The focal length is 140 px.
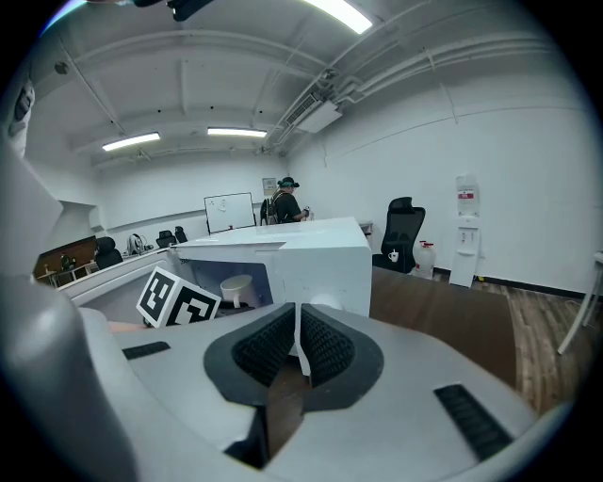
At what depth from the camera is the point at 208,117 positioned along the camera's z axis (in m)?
2.064

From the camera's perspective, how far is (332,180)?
298.2 cm

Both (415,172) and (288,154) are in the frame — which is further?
(288,154)

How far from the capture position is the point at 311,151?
3.341 metres

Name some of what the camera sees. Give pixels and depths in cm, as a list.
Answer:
- cup (236, 288): 29.2 cm

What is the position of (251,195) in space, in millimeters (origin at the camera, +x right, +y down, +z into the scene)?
(-1285, -1090, 3581)

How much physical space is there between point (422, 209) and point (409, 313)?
4.211ft

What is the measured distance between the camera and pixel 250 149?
3.733 metres

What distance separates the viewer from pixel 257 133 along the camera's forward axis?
2504 millimetres

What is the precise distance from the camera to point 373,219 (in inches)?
92.78

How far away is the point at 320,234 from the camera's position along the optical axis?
0.645ft

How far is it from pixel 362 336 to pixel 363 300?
7.2cm

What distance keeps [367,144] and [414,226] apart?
5.810ft

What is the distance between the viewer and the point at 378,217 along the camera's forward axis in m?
2.270

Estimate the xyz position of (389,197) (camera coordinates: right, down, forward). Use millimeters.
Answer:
(1446, -634, 2034)

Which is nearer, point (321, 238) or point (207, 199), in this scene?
point (321, 238)

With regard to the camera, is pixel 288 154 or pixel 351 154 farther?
pixel 288 154

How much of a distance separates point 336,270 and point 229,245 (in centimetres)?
17.1
